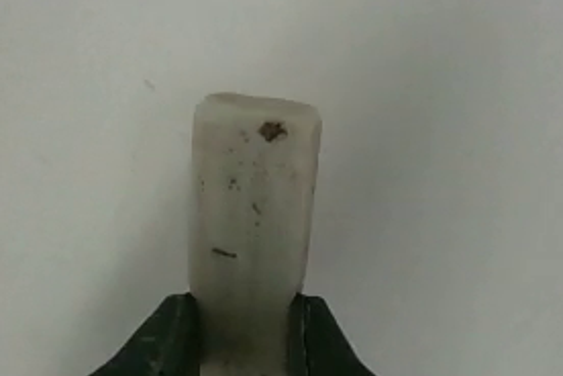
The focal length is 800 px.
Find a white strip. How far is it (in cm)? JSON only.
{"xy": [253, 146], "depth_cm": 12.9}
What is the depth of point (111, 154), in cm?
17.2
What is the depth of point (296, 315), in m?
0.13
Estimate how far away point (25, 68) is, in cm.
17.0
